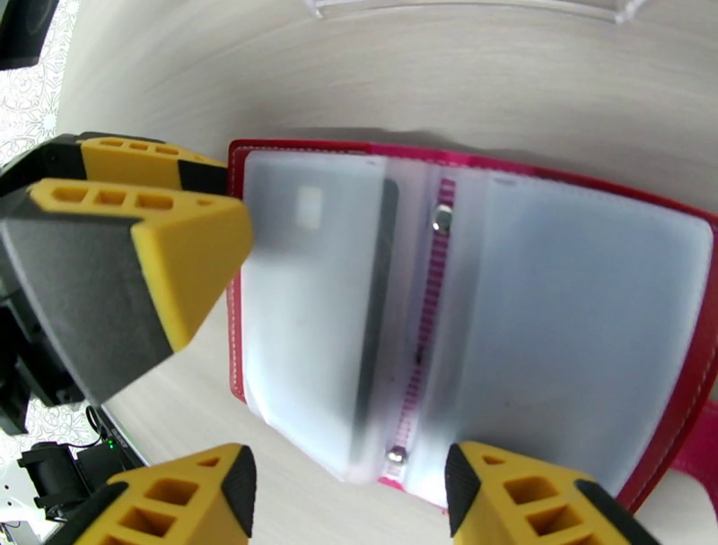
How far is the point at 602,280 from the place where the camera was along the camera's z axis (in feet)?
0.215

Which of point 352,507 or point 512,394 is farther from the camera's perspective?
point 352,507

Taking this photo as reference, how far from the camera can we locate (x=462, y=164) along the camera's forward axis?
8.2 centimetres

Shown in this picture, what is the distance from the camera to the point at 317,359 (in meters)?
0.111

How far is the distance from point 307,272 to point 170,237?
0.044m

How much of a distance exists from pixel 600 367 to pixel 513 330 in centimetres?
2.3

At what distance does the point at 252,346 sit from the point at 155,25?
203 mm

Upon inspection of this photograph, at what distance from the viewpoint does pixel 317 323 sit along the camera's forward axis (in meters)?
0.109

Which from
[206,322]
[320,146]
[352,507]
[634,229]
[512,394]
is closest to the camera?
[634,229]

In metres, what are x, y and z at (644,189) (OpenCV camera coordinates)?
(0.062, -0.019, 0.060)

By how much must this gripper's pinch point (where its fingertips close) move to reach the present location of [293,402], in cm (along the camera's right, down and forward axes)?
(-2.3, -0.7, 3.3)

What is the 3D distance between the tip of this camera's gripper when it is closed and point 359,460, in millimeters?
23

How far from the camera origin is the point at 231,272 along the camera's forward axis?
0.315ft

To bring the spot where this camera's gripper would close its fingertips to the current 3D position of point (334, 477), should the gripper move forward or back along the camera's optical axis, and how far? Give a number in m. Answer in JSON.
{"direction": "forward", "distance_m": 0.043}

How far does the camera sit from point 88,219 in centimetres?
6.1

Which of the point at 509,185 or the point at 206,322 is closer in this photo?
the point at 509,185

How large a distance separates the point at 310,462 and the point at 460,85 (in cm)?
14.1

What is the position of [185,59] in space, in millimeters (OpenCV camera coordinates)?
(-83, -107, 146)

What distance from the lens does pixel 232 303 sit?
0.464 feet

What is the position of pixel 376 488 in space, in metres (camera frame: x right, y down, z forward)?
(0.007, 0.076, 0.121)

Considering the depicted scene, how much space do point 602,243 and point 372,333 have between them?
0.061m

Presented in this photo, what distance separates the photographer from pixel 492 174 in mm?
79

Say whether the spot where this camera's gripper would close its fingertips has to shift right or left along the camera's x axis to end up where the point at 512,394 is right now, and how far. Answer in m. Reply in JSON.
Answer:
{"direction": "right", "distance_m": 0.035}

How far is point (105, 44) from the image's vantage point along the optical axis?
226mm

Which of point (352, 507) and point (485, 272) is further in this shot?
point (352, 507)

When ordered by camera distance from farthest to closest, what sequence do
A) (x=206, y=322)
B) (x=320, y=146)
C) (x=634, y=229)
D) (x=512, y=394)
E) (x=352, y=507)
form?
(x=206, y=322)
(x=352, y=507)
(x=320, y=146)
(x=512, y=394)
(x=634, y=229)

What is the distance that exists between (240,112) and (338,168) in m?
0.060
